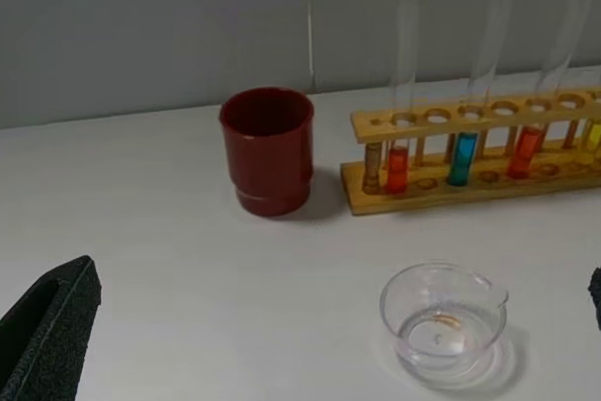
### wondering how long the dark red opaque cup at (267, 113) is
[A] 11.3cm [B] 2.3cm [C] 4.0cm [D] 6.7cm
A

### I need the width of the dark red opaque cup at (267, 113).
[A] 13.9cm [B] 7.3cm
B

### What's the depth to the dark red opaque cup at (267, 113)?
[A] 58.5cm [B] 28.1cm [C] 121.9cm
A

